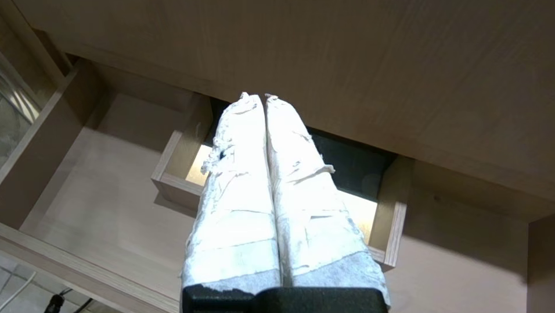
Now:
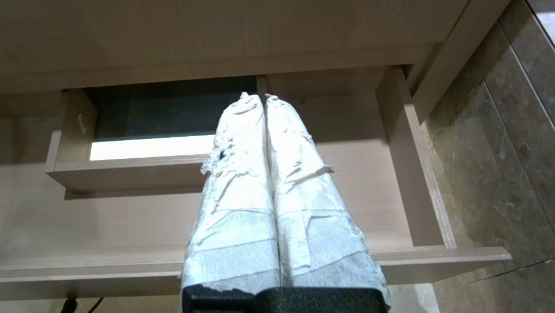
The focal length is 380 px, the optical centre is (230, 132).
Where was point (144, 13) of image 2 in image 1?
[334, 68]
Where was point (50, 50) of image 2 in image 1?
[212, 63]
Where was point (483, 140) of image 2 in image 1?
out of view
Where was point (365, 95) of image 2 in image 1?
[516, 217]
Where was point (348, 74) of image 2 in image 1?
[514, 194]
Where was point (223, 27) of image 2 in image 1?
[413, 110]
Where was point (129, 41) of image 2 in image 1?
[298, 84]
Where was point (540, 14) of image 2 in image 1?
out of view
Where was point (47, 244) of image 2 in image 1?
[127, 236]
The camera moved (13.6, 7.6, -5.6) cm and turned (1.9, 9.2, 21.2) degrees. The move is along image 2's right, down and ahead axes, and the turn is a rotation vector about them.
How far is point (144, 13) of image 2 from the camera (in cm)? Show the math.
Same point in image 1: (334, 68)
Lens distortion: small
With the camera's turn undone = (334, 68) rotated by (-1.9, -9.2, -21.2) degrees = (245, 61)
Shift in x = 245 − 144 = 101 px
Pixels from centre = 245 − 230 = 15 px
Depth = (focal length × move right − pixels from centre × move ahead) / shift = (380 × 13.6 − 15 × (-5.6)) / 101 = (5168 − (-84)) / 101 = 5252 / 101 = 52.0 cm
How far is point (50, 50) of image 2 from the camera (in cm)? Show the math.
Same point in image 1: (212, 63)
Lens distortion: small
With the camera's turn undone = (212, 63) rotated by (-1.9, -9.2, -21.2) degrees = (129, 97)
Shift in x = 129 − 50 = 79 px
Pixels from centre = 129 − 230 = -101 px
Depth = (focal length × move right − pixels from centre × move ahead) / shift = (380 × 13.6 − (-101) × (-5.6)) / 79 = (5168 − 565.6) / 79 = 4602.4 / 79 = 58.3 cm
